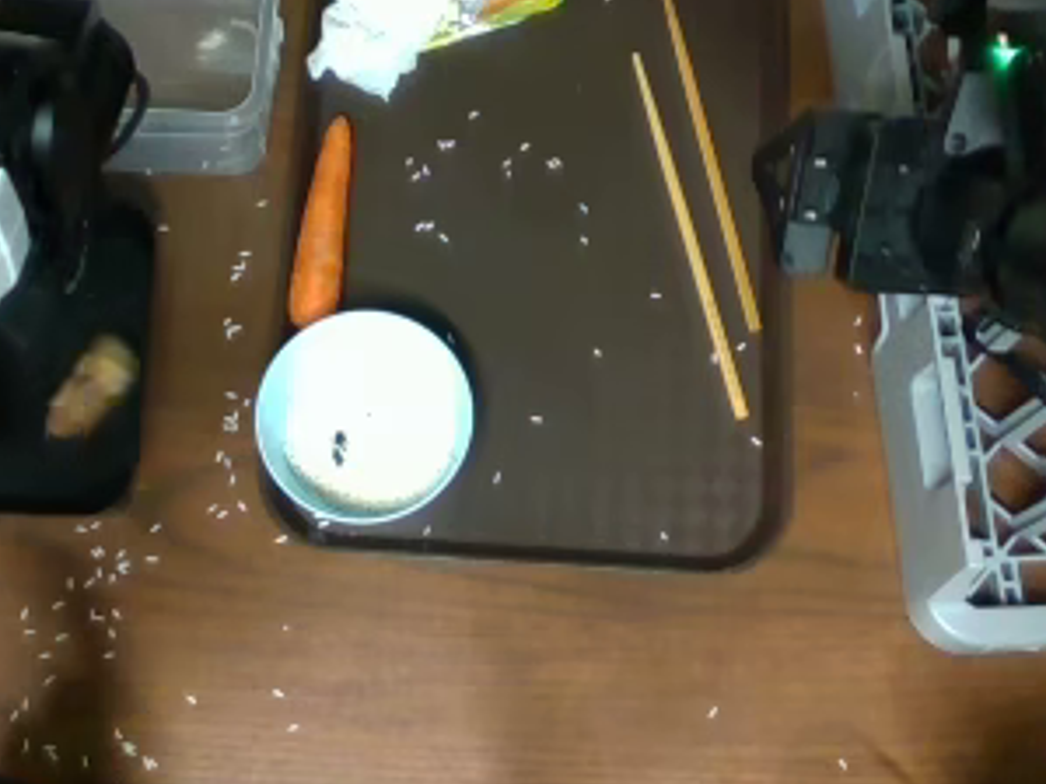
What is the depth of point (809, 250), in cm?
63.2
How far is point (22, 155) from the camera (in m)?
0.524
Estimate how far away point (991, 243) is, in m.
0.558
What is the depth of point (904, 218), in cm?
60.7
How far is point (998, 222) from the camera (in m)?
0.565
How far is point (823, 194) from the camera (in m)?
0.620
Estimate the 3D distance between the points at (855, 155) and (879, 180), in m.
0.015
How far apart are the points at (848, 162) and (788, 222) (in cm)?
3.2
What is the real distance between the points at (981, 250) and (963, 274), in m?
0.019
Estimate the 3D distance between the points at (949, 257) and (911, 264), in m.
0.028
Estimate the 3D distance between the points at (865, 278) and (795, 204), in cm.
3.9
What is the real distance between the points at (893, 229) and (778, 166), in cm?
8.6
